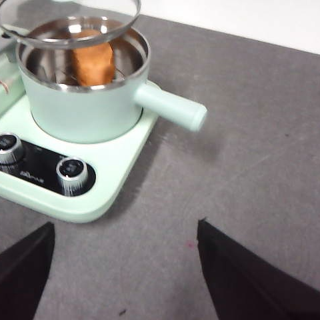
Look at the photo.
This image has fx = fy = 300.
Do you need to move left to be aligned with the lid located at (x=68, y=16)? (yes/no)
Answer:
Yes.
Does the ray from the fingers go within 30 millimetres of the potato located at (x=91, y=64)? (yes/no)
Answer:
No.
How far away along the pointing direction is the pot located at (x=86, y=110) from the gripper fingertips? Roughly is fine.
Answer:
22 centimetres.
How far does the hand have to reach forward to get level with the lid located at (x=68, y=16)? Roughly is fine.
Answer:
33 centimetres.
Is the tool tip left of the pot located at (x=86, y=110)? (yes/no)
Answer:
No.
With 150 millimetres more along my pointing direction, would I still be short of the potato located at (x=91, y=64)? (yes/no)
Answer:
Yes.
